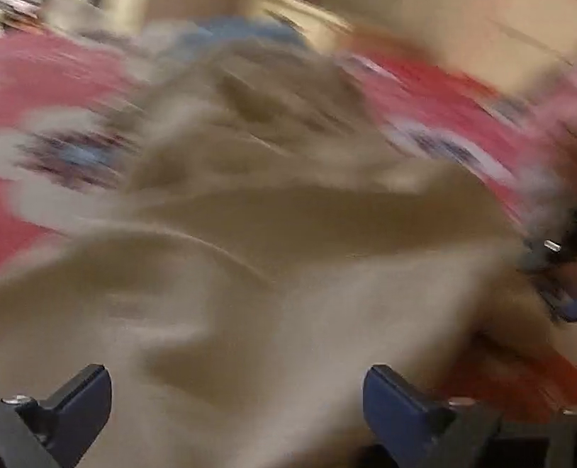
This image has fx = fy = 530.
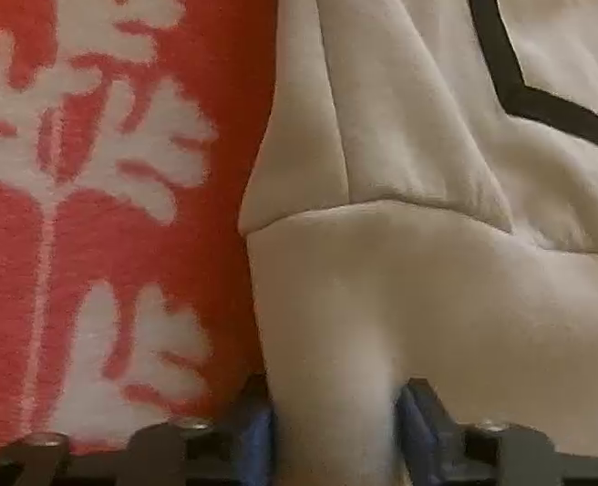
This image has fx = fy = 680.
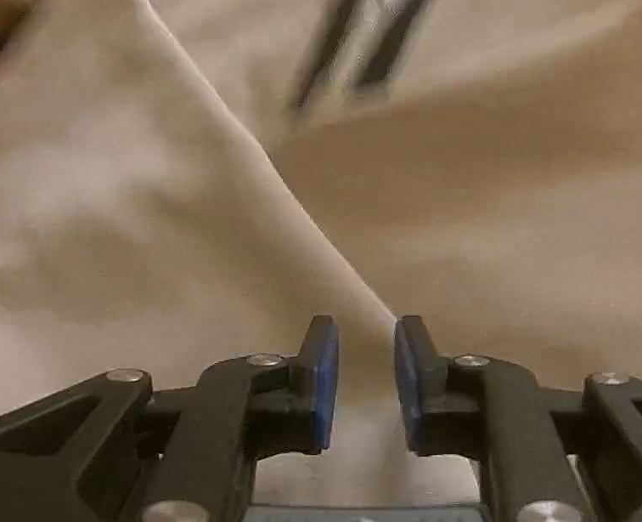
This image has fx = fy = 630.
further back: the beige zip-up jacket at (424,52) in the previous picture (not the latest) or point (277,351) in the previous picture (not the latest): The beige zip-up jacket at (424,52) in the previous picture (not the latest)
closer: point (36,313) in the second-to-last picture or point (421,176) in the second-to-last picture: Point (36,313) in the second-to-last picture
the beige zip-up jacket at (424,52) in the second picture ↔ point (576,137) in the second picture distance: 0.1 metres
